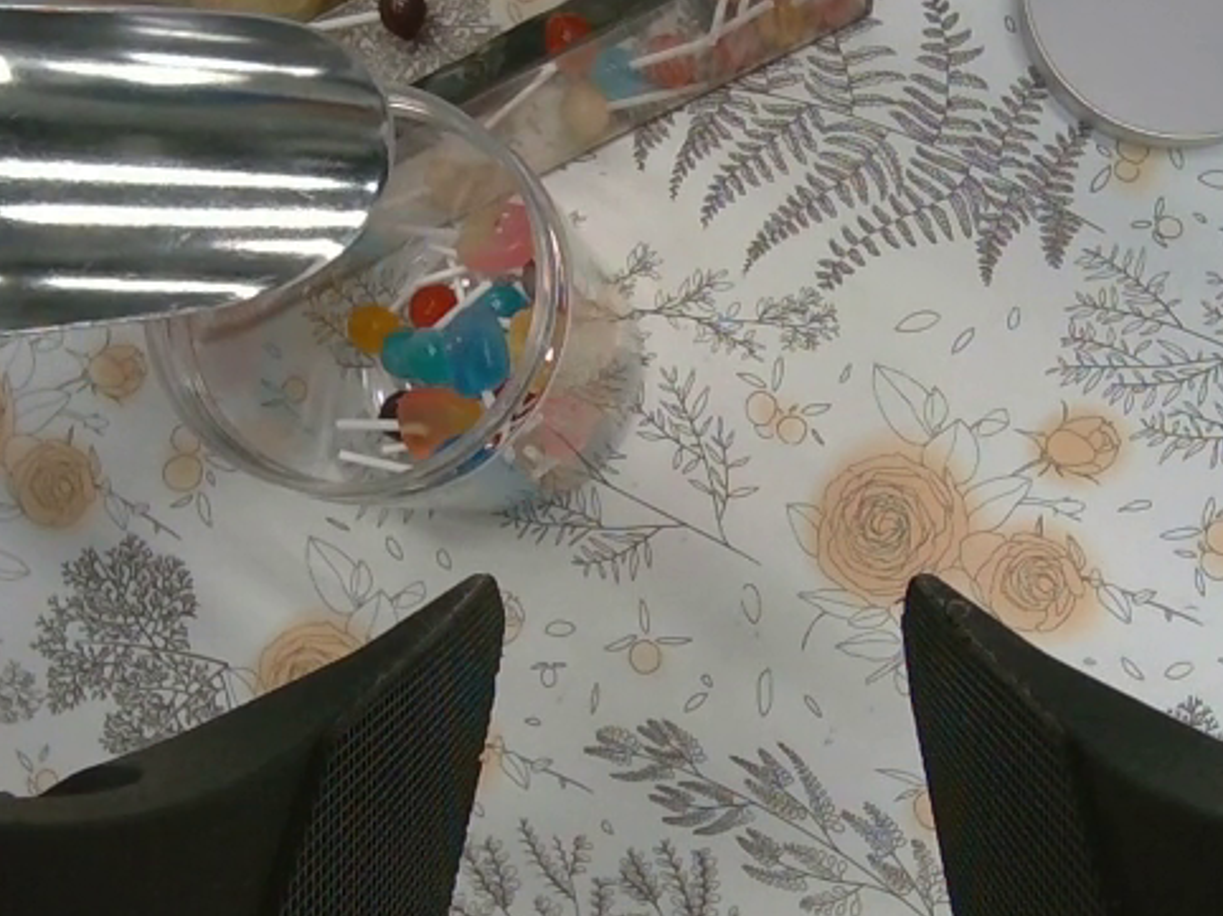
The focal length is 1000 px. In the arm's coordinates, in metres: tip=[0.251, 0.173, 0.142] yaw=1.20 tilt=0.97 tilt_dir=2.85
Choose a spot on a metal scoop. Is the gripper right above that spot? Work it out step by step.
Metal scoop: pixel (140, 161)
Going straight down, the gripper lands at: (760, 582)
Error right in the image ≈ -0.083 m
Error up in the image ≈ 0.064 m
Image right, in the arm's axes = (cos(yaw), sin(yaw)) = (cos(1.20), sin(1.20)) = (0.362, 0.932)
Image up, in the arm's axes = (-sin(yaw), cos(yaw)) = (-0.932, 0.362)
Move = error right × image right + error up × image up = -0.083 × (0.362, 0.932) + 0.064 × (-0.932, 0.362) = (-0.090, -0.054) m
Target = tip + move = (0.251, 0.173) + (-0.090, -0.054) = (0.161, 0.119) m
Distance to move = √((-0.090)² + (-0.054)²) = 0.105 m
Lined up (within 0.02 m)? 0.105 ≥ 0.02, so no
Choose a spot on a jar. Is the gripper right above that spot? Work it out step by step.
Jar: pixel (270, 376)
Going straight down, the gripper lands at: (760, 582)
Error right in the image ≈ -0.148 m
Error up in the image ≈ 0.060 m
Image right, in the arm's axes = (cos(yaw), sin(yaw)) = (cos(1.20), sin(1.20)) = (0.362, 0.932)
Image up, in the arm's axes = (-sin(yaw), cos(yaw)) = (-0.932, 0.362)
Move = error right × image right + error up × image up = -0.148 × (0.362, 0.932) + 0.060 × (-0.932, 0.362) = (-0.109, -0.116) m
Target = tip + move = (0.251, 0.173) + (-0.109, -0.116) = (0.142, 0.057) m
Distance to move = √((-0.109)² + (-0.116)²) = 0.159 m
Lined up (within 0.02 m)? 0.159 ≥ 0.02, so no
